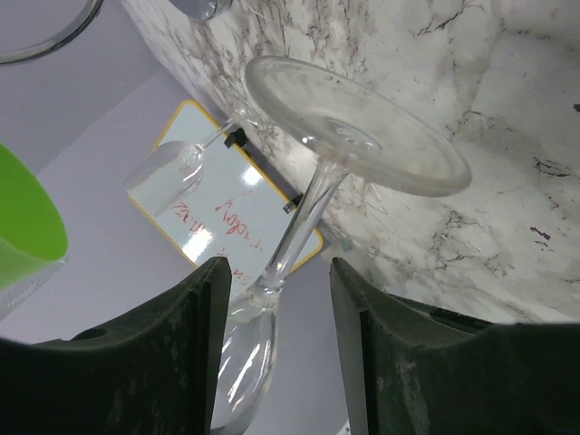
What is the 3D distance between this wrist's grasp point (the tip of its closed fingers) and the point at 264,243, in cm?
51.6

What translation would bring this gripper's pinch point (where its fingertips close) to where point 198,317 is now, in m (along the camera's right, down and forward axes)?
(-0.021, 0.008, -0.050)

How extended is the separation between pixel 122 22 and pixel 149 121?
22.1cm

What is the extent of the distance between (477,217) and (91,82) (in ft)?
2.631

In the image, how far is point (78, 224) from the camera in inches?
32.01

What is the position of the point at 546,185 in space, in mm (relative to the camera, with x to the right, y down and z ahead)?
(104, -14, 143)

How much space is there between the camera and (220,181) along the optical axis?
2.119ft

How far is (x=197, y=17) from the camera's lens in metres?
0.271

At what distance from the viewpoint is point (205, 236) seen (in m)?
0.709

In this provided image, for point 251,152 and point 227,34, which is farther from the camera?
point 251,152

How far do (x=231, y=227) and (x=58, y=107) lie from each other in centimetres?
44.2

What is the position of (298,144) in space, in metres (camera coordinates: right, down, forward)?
(0.006, -0.083, 0.391)

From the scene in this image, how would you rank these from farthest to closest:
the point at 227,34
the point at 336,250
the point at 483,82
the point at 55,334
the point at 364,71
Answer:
the point at 55,334, the point at 336,250, the point at 227,34, the point at 364,71, the point at 483,82

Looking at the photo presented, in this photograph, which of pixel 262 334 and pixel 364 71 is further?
pixel 364 71

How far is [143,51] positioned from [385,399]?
887 millimetres

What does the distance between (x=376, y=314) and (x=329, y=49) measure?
0.164 metres

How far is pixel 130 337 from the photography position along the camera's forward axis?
69 millimetres

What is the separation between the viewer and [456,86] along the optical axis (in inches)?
5.63

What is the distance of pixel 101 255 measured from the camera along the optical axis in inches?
31.69

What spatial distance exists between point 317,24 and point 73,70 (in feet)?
2.245

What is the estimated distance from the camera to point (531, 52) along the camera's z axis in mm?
108

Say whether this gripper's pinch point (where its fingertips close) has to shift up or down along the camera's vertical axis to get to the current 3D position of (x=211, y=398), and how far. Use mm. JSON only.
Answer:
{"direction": "down", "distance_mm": 38}

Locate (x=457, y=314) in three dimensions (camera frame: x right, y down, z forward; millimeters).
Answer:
(181, 104, 389)

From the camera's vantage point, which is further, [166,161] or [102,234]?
[102,234]

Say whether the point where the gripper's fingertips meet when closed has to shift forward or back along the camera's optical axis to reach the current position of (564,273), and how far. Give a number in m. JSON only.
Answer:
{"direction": "forward", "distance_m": 0.028}

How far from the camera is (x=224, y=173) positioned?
0.636m

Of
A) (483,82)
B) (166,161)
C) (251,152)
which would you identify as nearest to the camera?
(483,82)
